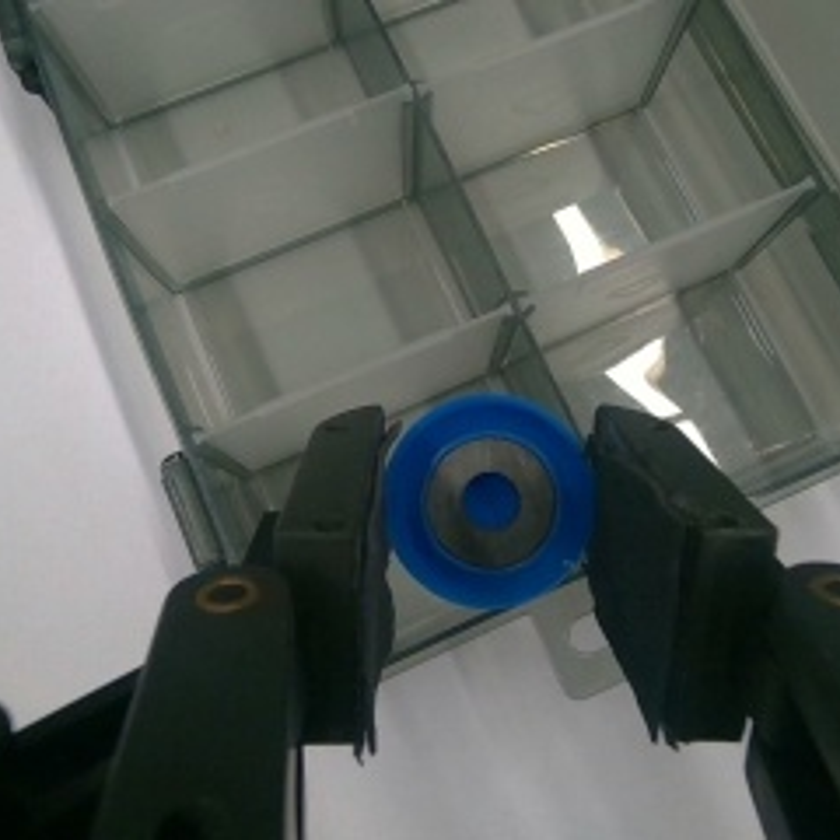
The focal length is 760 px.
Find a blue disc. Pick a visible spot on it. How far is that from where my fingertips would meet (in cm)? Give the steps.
Where the fingertips would meet: pixel (482, 464), depth ≈ 11.2 cm
Blue disc: pixel (477, 418), depth ≈ 8.8 cm
Ahead = object depth − fingertip depth = 8.8 − 11.2 = -2.4 cm
Right of the fingertips ≈ -0.2 cm
Down from the fingertips ≈ -0.7 cm
Distance = √(ahead² + right² + down²) = √((-2.4)² + (-0.2)² + (-0.7)²) = 2.5 cm
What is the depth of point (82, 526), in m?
0.17
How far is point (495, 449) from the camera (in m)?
0.09
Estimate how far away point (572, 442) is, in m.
0.09
